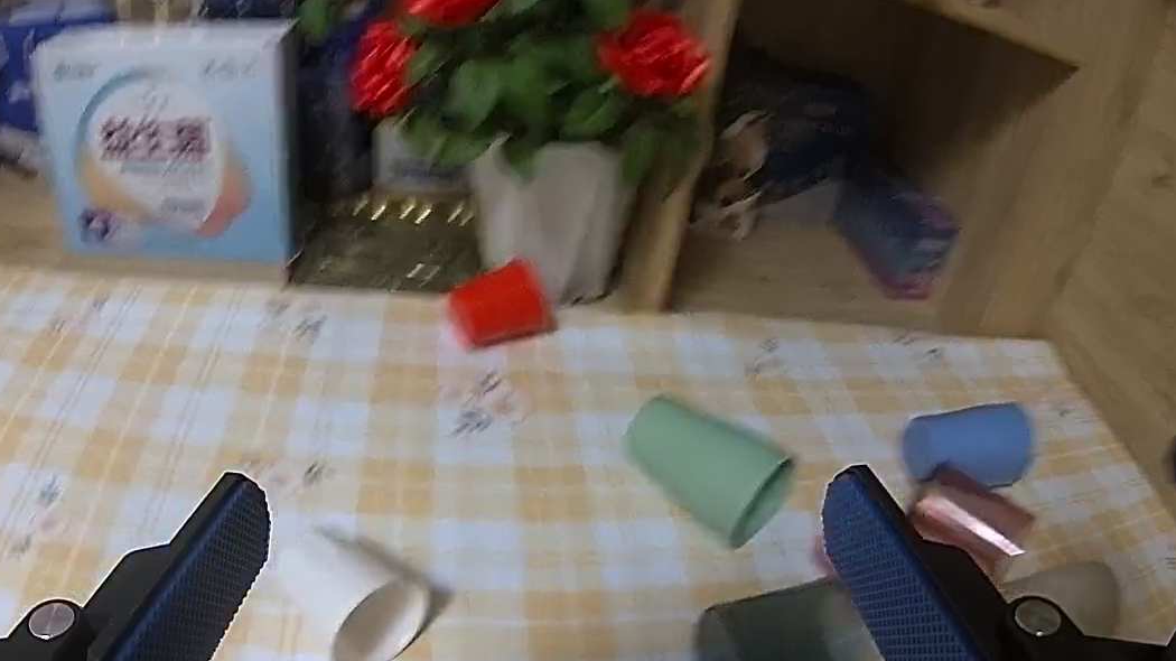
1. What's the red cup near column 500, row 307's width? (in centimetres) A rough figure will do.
8
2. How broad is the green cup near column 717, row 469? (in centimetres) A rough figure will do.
6
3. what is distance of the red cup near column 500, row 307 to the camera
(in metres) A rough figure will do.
0.55
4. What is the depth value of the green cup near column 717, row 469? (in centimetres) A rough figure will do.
41
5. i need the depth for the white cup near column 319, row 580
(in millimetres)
305
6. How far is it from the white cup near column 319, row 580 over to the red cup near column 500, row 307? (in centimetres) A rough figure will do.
28
